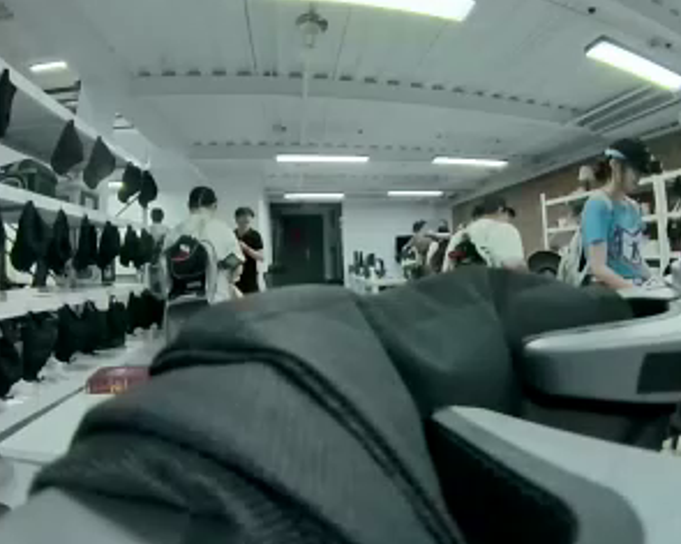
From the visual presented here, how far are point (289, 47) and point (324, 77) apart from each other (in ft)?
1.990

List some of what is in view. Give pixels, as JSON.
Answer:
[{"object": "padded black strap", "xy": [285, 489]}]

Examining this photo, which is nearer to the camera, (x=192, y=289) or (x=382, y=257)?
(x=192, y=289)

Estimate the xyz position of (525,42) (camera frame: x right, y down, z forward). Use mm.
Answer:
(1552, -2022, 2382)

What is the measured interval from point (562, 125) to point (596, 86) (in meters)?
0.764

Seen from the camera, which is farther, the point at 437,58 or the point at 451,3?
the point at 437,58

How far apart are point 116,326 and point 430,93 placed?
11.452 ft

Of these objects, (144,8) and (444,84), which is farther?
(444,84)

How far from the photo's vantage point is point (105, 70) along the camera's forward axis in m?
2.585

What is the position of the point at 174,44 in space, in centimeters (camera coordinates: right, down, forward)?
(-146.8, -184.7, 253.1)

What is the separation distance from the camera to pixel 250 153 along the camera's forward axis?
4.885 meters

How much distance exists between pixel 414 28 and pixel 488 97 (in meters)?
1.595

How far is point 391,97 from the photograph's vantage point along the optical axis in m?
3.330

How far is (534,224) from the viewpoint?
184.00 inches

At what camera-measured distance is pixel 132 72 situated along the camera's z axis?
113.52 inches

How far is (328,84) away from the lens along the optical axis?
127.01 inches

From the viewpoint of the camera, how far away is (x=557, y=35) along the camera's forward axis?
2.190 m

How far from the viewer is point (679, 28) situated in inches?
60.82
